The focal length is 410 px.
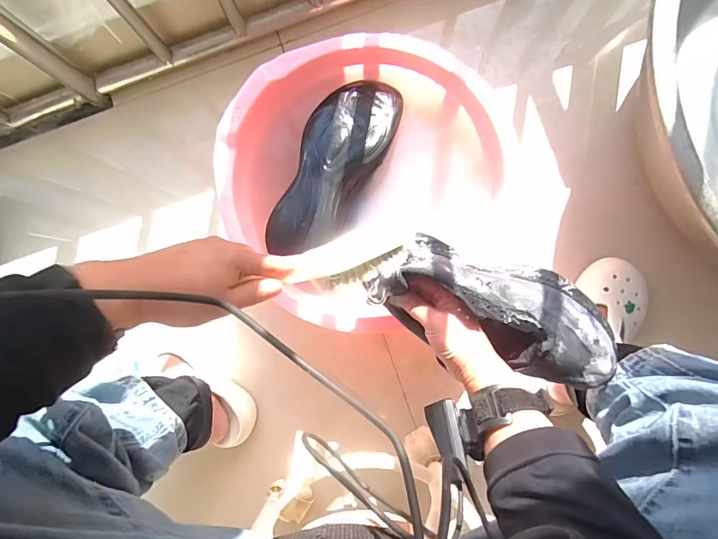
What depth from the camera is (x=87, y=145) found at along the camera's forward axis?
27.28 inches

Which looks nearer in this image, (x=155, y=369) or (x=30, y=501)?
(x=30, y=501)

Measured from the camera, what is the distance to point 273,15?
648 millimetres

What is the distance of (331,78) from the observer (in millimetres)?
546

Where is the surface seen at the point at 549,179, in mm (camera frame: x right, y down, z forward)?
(288, -137, 620)

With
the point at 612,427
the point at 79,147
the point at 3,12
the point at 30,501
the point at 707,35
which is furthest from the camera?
the point at 79,147

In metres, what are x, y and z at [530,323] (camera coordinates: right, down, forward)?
(0.170, 0.053, 0.406)

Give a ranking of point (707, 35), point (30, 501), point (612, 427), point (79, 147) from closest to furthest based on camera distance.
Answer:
point (30, 501)
point (612, 427)
point (707, 35)
point (79, 147)

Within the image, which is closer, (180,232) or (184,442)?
(184,442)

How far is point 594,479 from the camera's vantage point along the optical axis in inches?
10.65

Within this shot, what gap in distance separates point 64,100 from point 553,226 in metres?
0.801

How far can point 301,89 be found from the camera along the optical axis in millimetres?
532

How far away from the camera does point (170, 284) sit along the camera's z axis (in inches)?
10.61

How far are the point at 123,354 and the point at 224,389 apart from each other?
15.3 cm

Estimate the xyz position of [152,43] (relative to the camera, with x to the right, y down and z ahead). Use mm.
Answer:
(-304, -332, 602)

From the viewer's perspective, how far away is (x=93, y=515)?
29.9 cm

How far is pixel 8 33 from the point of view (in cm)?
51.1

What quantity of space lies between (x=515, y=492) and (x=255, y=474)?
47.1 cm

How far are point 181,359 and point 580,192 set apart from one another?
65.3 centimetres

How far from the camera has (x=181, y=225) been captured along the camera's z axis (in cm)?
65.5

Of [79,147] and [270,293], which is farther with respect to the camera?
[79,147]

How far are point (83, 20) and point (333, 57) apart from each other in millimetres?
370

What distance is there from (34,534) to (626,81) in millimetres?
840
